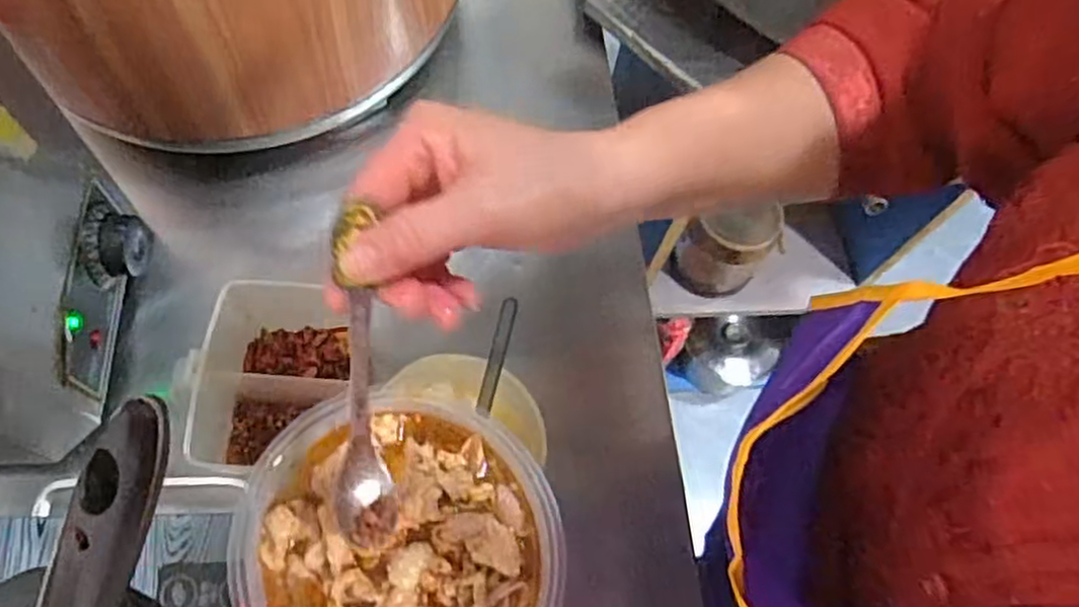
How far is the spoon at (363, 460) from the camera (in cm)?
29.9
